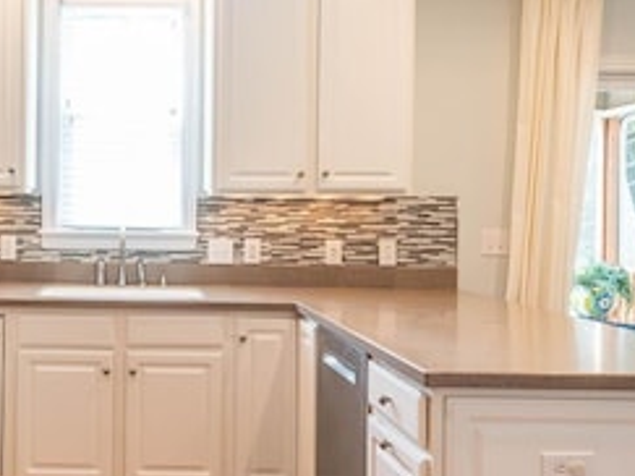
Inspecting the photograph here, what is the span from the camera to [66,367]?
2.98m

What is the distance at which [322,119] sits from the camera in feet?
11.4

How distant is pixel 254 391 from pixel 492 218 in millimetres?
1517

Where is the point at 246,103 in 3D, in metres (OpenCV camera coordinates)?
(-0.32, -0.59, 3.43)

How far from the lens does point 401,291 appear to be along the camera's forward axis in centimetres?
379

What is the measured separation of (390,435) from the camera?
212cm

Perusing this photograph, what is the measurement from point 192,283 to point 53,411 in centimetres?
94

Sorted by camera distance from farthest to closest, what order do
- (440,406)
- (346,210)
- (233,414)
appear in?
(346,210) > (233,414) > (440,406)

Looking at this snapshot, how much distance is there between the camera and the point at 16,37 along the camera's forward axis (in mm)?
3186

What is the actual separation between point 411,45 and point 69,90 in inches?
61.4

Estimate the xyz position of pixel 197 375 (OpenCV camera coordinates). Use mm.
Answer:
(-490, 550, 3111)

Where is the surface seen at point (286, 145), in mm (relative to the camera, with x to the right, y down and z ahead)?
(-155, -408, 3468)

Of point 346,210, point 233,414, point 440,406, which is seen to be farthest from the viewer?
point 346,210

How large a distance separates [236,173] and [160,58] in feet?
2.37

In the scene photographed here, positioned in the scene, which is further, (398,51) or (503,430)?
(398,51)

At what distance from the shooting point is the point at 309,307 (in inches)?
118

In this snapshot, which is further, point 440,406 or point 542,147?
point 542,147

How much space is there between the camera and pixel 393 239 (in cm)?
389

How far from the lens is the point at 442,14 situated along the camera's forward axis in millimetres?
3936

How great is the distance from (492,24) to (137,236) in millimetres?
1962

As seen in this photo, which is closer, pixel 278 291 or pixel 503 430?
pixel 503 430

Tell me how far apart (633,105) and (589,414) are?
2.65m

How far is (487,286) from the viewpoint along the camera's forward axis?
13.1 ft
